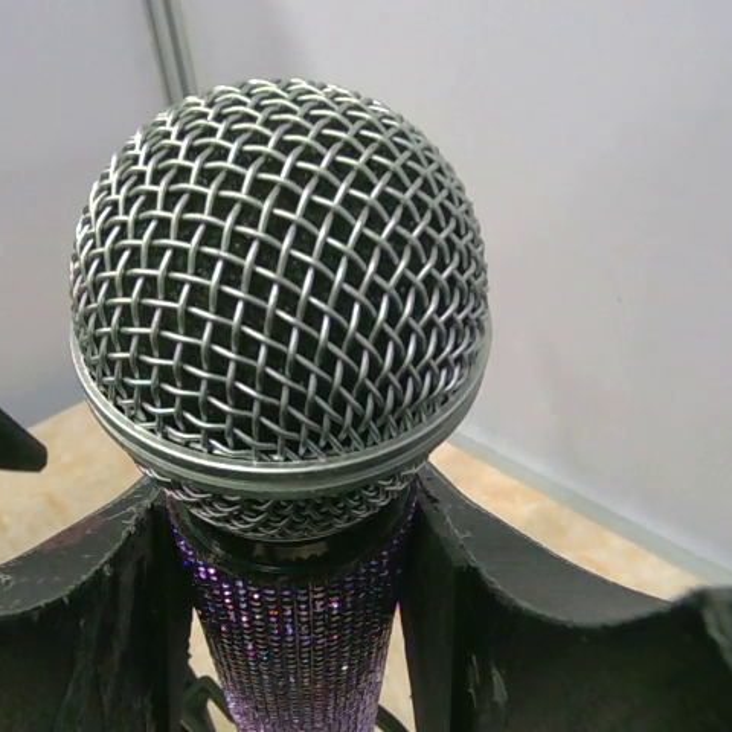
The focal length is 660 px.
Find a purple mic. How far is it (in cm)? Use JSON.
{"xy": [278, 270], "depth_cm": 6.9}
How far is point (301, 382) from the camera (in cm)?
7.1
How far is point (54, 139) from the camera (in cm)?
72.4
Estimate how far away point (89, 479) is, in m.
0.680
